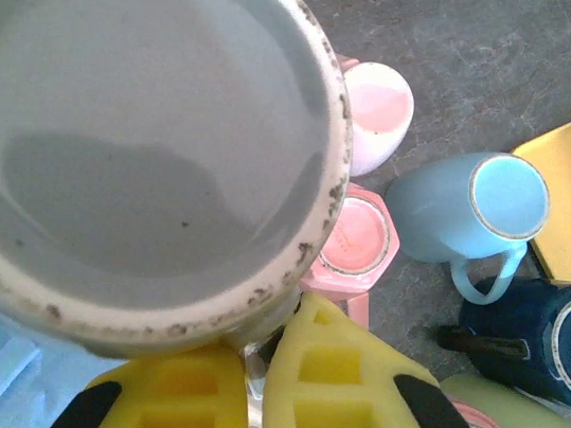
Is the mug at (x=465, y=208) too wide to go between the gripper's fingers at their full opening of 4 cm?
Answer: Yep.
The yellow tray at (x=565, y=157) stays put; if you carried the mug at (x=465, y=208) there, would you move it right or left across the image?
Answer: right
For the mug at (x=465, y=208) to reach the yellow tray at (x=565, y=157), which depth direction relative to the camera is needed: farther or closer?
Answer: farther
